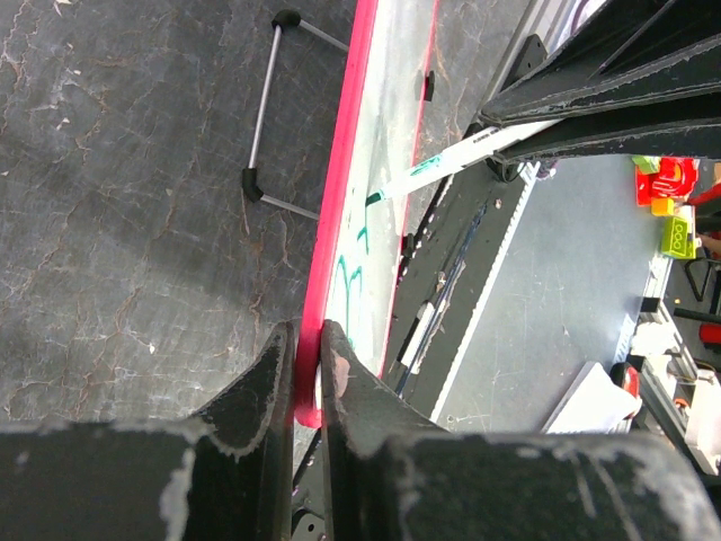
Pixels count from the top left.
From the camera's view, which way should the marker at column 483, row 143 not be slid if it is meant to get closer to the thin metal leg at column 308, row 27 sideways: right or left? right
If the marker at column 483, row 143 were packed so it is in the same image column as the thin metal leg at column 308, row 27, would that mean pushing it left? yes
